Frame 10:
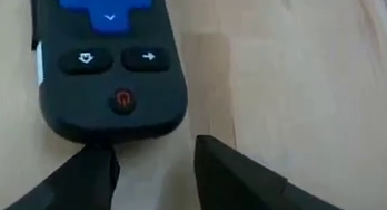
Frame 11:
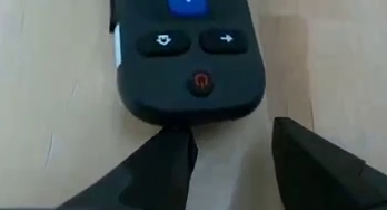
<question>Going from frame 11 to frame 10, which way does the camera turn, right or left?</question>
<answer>Right.</answer>
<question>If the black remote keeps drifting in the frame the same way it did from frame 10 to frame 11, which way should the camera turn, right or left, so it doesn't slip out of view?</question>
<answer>Right.</answer>
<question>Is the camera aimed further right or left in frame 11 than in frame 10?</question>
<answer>Left.</answer>
